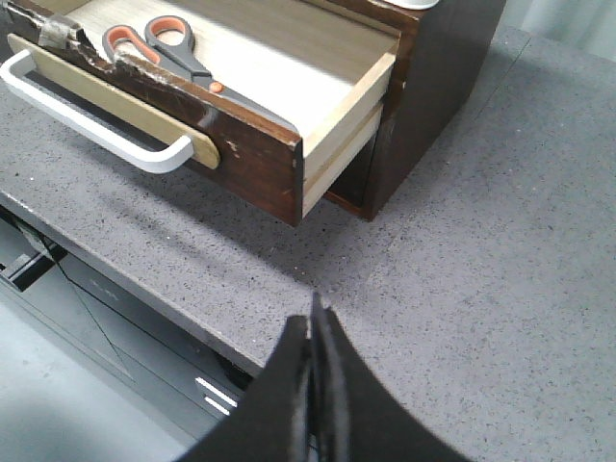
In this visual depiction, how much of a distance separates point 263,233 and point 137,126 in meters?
0.16

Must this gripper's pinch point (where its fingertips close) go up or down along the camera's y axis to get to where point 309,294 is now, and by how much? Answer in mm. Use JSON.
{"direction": "down", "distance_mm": 33}

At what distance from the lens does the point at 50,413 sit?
116.0 cm

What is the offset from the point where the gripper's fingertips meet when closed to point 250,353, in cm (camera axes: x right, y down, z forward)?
(-4.6, 7.4, 26.0)

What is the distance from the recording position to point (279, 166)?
27.1cm

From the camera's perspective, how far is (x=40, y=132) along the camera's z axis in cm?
51.7

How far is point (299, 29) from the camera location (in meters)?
0.44

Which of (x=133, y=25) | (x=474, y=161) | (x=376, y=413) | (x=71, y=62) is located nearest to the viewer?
(x=376, y=413)

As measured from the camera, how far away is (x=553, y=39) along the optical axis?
2.265 ft

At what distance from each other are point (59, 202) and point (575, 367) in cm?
47.8

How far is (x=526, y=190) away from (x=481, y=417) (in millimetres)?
251

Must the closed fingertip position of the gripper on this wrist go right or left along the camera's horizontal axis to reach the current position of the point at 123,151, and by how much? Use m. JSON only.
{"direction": "left", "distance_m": 0.115}

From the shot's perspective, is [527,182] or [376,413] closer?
[376,413]

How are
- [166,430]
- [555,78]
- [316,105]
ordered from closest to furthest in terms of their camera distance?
[316,105] → [555,78] → [166,430]

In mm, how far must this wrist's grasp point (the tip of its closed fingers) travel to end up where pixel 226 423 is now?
49

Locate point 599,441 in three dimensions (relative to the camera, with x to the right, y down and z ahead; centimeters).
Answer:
(21.5, 16.2, 34.8)

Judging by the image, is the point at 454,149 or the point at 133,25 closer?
the point at 133,25

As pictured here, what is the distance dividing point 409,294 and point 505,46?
44.3 cm

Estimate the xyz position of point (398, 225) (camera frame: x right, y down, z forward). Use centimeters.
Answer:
(9.2, 0.6, 46.2)

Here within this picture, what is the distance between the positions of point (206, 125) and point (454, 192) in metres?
0.30

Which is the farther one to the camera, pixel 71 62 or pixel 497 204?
pixel 497 204

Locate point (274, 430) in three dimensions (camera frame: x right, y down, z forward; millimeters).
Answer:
(-4, 30, 68)

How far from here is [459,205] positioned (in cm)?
48.3

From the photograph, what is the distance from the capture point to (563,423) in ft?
1.16

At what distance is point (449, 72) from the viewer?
16.98 inches

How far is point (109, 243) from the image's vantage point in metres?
0.43

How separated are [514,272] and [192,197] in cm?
31.3
